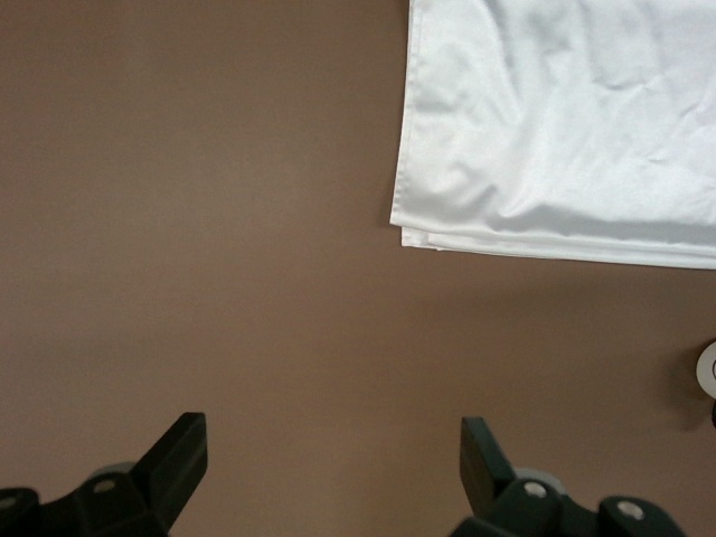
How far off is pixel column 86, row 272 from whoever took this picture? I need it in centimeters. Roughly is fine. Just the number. 59
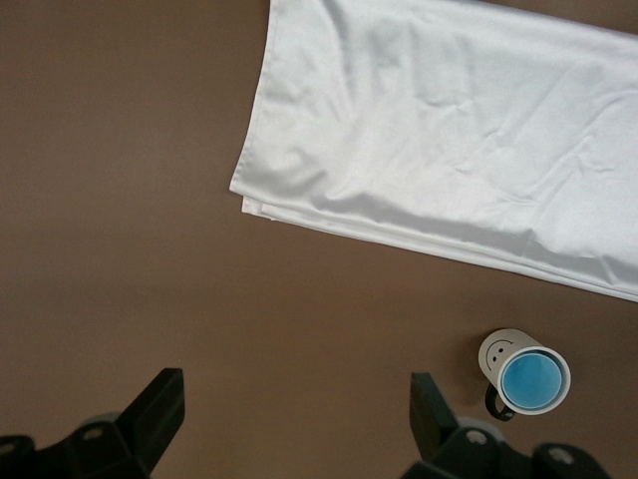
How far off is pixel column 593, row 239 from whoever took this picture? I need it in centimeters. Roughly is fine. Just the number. 56
